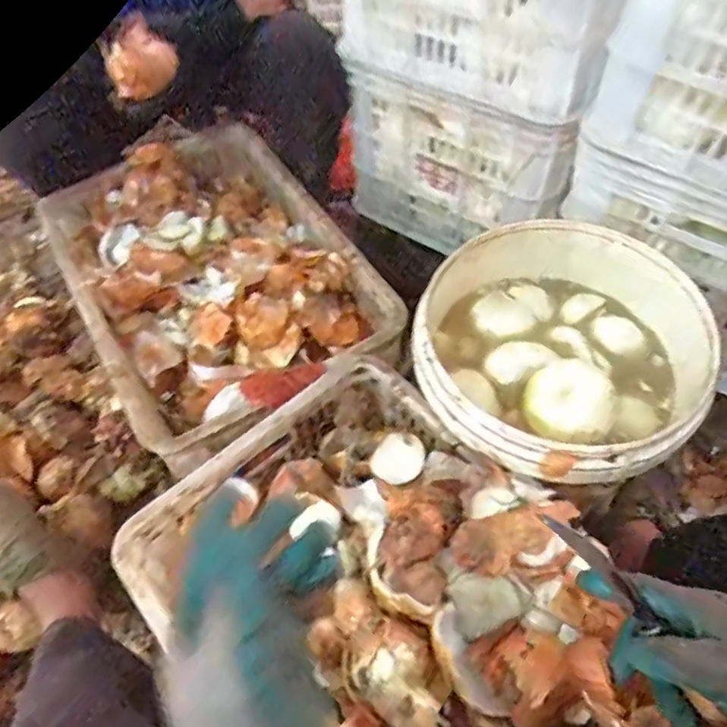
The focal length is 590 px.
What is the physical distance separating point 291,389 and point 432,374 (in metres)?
0.168

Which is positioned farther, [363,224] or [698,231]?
[363,224]

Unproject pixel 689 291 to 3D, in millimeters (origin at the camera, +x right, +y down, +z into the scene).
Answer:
(367, -82, 664)

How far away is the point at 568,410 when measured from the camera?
0.649 m

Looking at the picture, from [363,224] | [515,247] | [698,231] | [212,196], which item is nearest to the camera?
[698,231]

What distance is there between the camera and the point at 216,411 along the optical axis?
2.508 feet

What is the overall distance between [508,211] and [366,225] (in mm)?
331

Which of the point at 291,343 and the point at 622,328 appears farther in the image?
the point at 291,343

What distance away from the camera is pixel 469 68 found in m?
0.720

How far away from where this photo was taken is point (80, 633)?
657mm

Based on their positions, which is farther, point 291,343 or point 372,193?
point 372,193

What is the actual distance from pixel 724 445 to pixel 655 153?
477 mm

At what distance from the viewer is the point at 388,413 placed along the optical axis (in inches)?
28.99

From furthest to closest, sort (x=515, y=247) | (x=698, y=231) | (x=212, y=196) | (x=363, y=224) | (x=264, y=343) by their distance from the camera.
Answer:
(x=363, y=224), (x=212, y=196), (x=264, y=343), (x=515, y=247), (x=698, y=231)

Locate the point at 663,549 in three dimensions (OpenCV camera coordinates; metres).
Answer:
(0.403, 0.249, 0.792)

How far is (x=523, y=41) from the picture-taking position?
2.142ft

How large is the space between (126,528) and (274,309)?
35.0cm

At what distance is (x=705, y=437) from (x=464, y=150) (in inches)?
21.68

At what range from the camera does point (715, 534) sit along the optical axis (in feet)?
2.456

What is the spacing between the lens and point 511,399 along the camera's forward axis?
0.670m

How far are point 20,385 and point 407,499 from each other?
2.227ft

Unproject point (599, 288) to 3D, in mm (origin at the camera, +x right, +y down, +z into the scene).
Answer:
(303, -96, 759)

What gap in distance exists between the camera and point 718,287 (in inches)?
27.25
